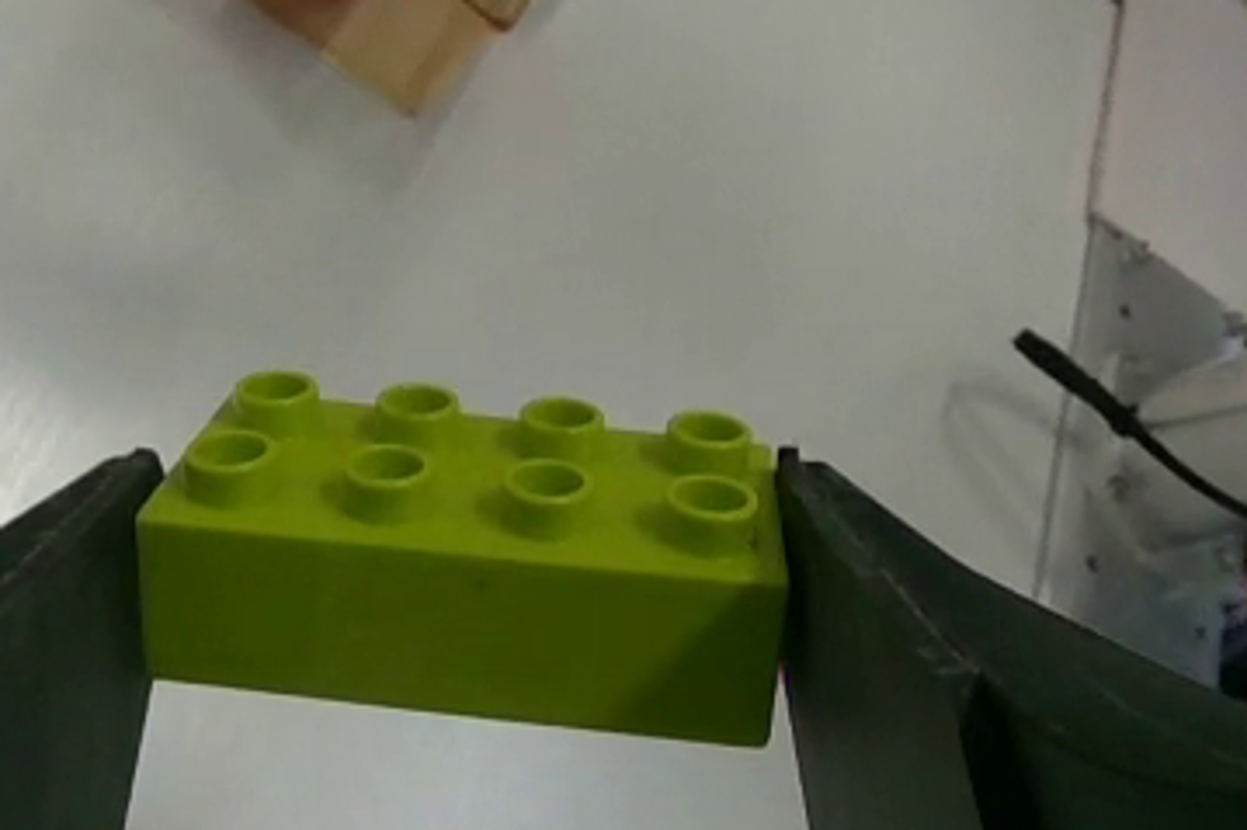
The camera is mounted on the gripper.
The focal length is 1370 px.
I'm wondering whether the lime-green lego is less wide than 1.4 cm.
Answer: no
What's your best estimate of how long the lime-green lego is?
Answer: Roughly 6.3 cm at its longest.
